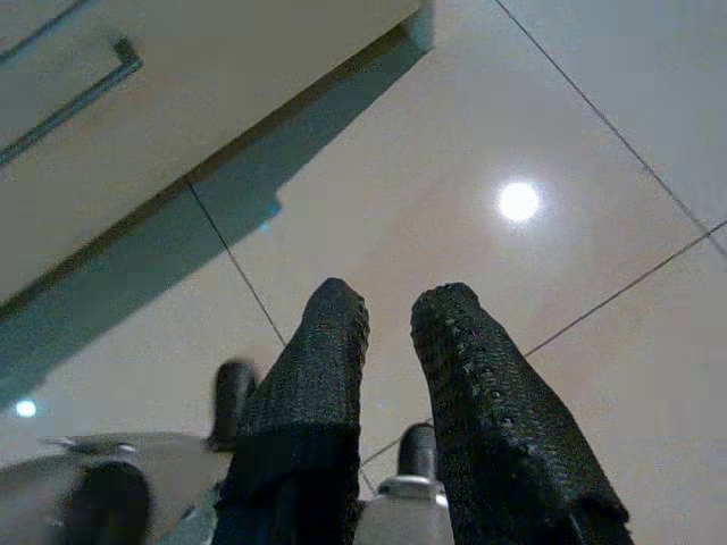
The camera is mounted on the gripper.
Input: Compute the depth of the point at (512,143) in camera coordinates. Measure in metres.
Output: Depth: 0.689 m.
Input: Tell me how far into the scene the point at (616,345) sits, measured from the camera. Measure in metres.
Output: Around 0.626 m.
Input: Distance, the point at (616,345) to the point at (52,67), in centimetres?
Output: roughly 71.0 cm
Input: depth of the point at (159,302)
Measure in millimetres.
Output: 698 mm from the camera.
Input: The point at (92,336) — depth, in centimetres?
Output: That's 69.7 cm.
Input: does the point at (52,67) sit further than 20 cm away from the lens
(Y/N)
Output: Y
